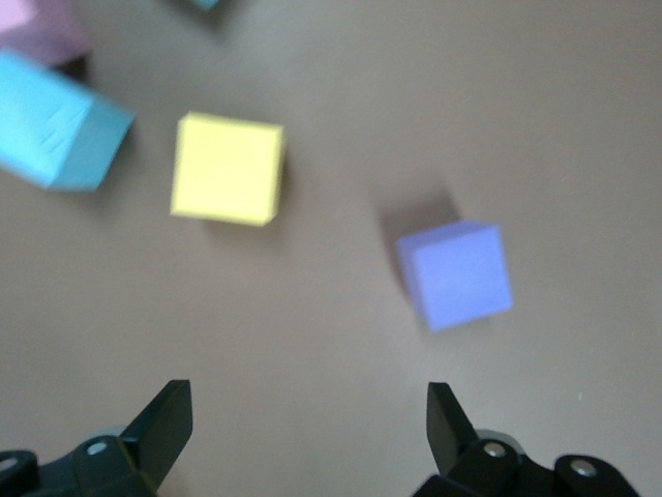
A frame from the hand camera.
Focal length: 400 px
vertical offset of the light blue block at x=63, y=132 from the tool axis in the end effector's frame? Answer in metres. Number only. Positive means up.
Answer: 0.130
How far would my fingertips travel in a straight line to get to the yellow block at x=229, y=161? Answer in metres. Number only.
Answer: 0.159
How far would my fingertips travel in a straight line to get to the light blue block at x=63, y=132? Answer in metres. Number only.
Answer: 0.227
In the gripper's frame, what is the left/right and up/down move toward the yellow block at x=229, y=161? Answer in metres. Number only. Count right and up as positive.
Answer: (-0.056, 0.112)
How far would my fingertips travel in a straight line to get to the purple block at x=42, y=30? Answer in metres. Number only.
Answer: 0.283
